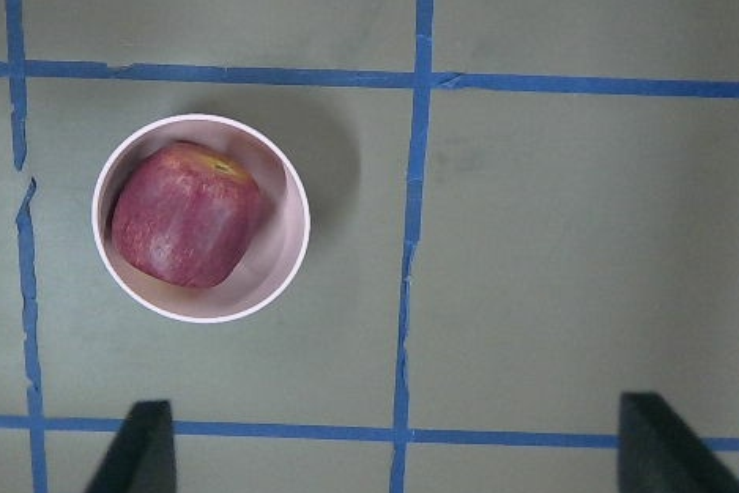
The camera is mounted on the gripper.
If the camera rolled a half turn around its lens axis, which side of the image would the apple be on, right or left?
right
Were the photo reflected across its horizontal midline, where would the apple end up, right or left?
left
